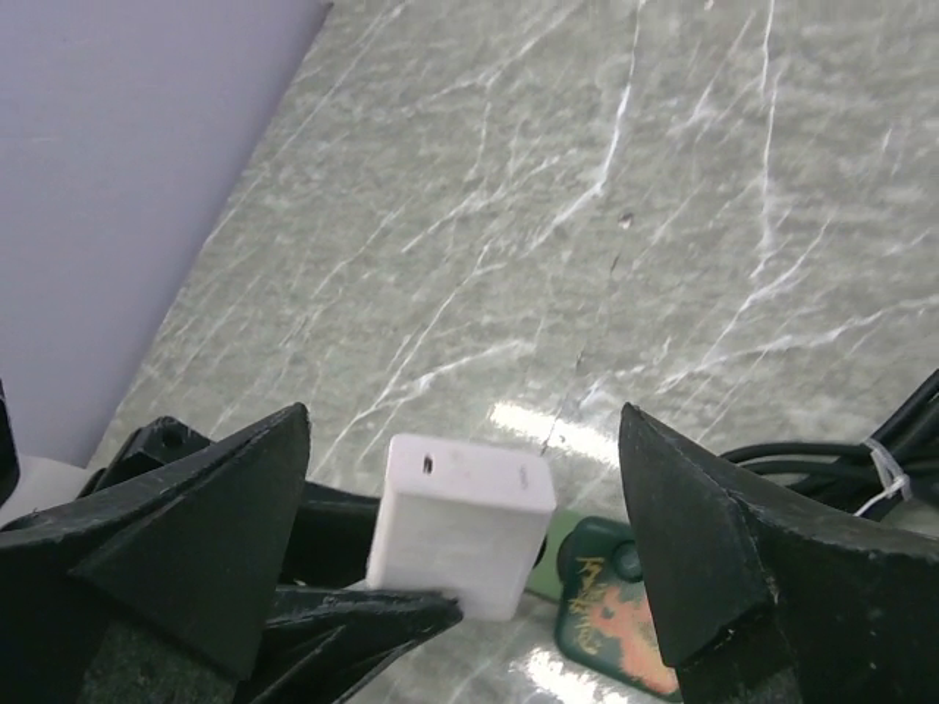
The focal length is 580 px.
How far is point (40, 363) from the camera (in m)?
0.617
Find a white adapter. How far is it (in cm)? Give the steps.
Pixel: (464, 512)
Endpoints: (379, 513), (542, 543)
Size in pixels = √((542 − 379)² + (543 − 513)²) = 166 px
Actual size ≈ 5.3 cm
Depth = focal length × actual size ÷ size in pixels = 580 × 5.3 ÷ 166 = 18.5 cm
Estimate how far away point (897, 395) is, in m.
0.289
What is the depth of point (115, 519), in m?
0.076
